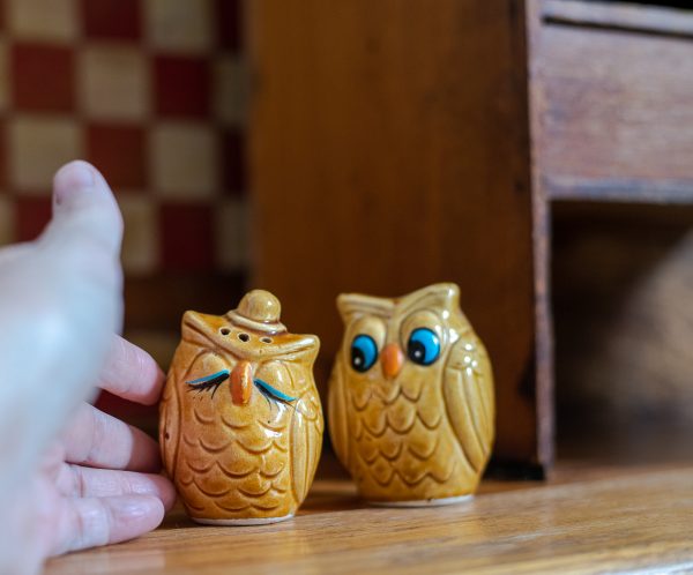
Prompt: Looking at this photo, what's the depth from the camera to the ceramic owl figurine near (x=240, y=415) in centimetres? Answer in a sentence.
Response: The ceramic owl figurine near (x=240, y=415) sits 51.0 cm from the camera.

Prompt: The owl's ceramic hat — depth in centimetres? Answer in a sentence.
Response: The range from the camera to the owl's ceramic hat is 52.9 cm.

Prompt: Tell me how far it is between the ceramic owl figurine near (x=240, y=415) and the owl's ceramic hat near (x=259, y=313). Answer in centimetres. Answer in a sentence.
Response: The Euclidean distance from the ceramic owl figurine near (x=240, y=415) to the owl's ceramic hat near (x=259, y=313) measures 4.1 cm.

